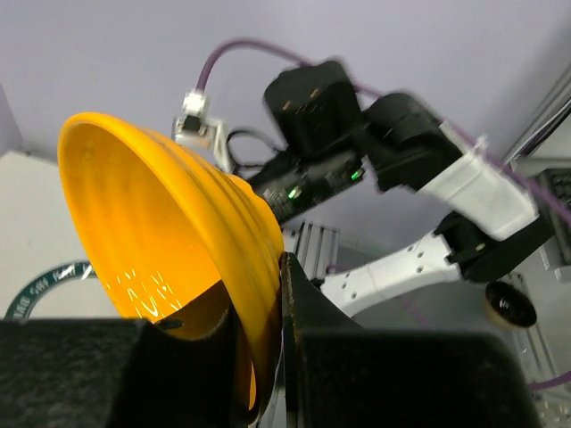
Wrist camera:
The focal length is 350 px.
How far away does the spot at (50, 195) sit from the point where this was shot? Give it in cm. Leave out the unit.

74.8

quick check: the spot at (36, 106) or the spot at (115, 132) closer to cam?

spot at (115, 132)

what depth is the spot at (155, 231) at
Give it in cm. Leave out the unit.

18.0

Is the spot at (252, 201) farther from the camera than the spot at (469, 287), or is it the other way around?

spot at (469, 287)

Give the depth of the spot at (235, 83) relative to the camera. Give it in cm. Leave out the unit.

64.1

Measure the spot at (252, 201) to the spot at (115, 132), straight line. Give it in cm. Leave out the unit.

5.4

